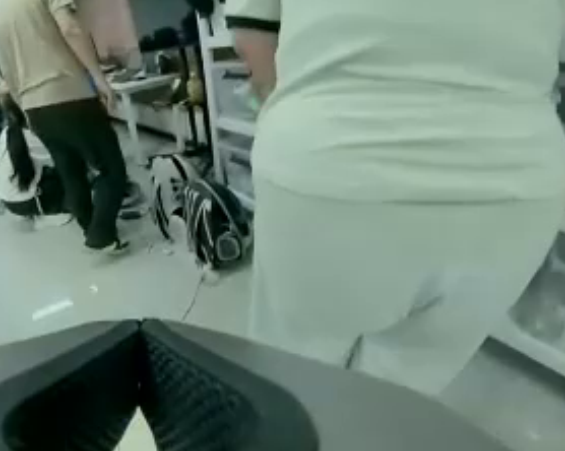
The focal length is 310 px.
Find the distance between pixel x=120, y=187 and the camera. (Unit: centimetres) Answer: 131.5 centimetres
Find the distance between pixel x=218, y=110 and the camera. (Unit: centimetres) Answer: 152.7 centimetres
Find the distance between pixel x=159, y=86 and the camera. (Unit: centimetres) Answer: 237.5 centimetres
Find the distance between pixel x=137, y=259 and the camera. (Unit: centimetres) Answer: 146.4 centimetres
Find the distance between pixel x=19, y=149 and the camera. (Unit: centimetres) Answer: 130.5 centimetres
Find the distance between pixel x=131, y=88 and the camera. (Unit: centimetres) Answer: 209.2 centimetres
